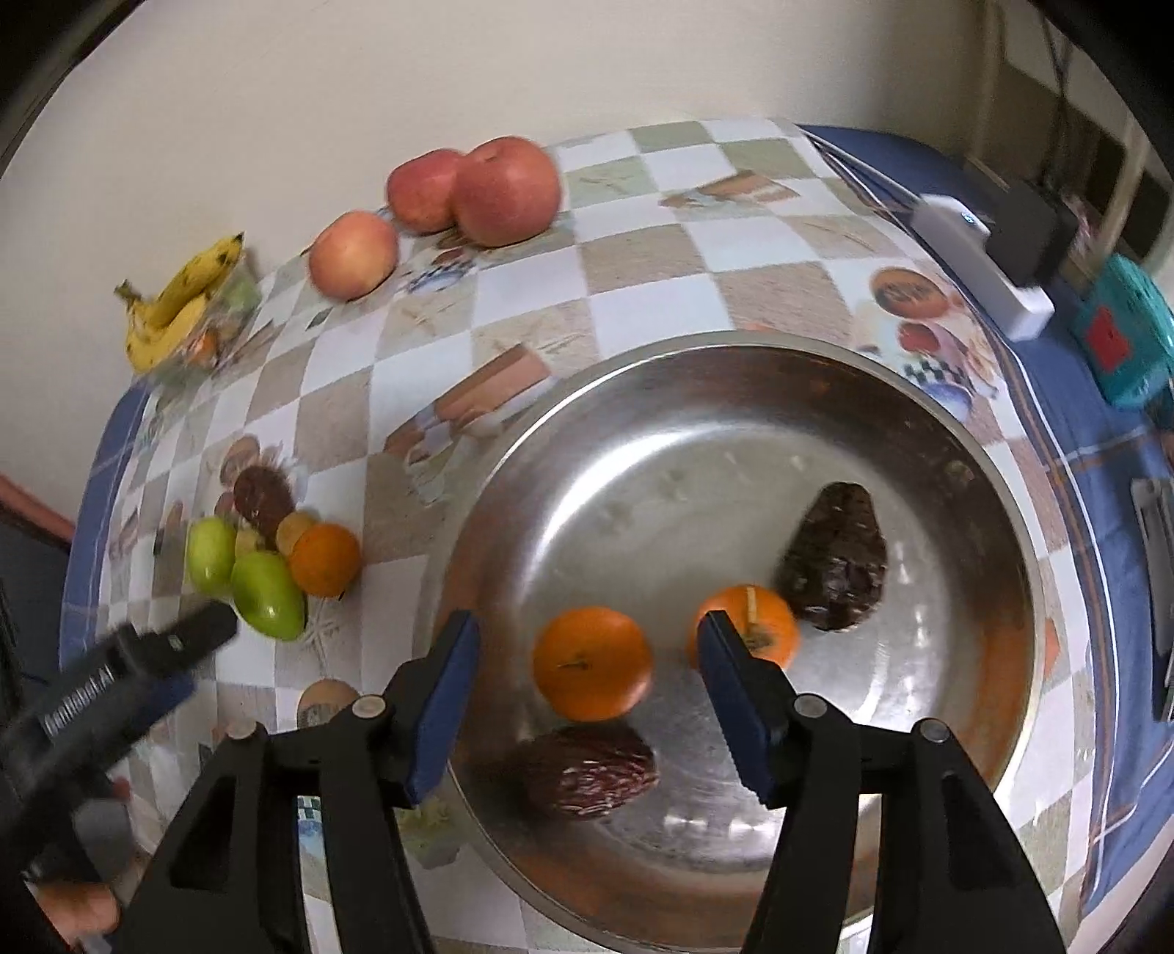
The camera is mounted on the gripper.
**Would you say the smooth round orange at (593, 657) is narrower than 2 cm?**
nope

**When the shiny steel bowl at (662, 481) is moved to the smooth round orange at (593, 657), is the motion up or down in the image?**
down

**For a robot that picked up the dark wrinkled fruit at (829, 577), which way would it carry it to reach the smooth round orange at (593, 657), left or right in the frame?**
left

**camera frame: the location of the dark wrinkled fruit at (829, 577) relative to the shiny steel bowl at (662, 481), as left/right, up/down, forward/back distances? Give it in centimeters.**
right: 4.5 cm / down: 3.2 cm / back: 5.6 cm

